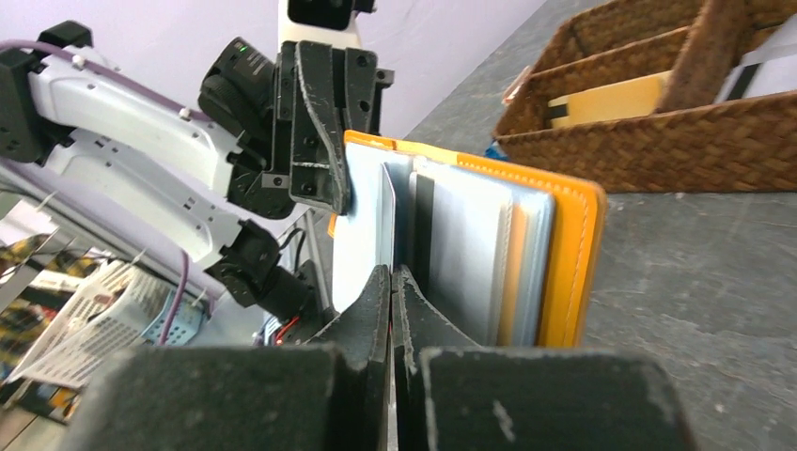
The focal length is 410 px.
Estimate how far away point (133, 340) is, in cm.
76.4
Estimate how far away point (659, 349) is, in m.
0.25
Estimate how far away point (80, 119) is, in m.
0.36
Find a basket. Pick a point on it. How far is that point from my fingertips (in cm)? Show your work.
Where the fingertips would meet: at (392, 272), depth ≈ 15.0 cm
Basket: at (92, 329), depth ≈ 72.9 cm
Forward = object depth − fingertip depth = 72.9 − 15.0 = 57.9 cm
Right of the fingertips ≈ -54.9 cm
Down from the fingertips ≈ 16.9 cm
Straight-line distance = √(forward² + right² + down²) = √(57.9² + (-54.9)² + 16.9²) = 81.6 cm
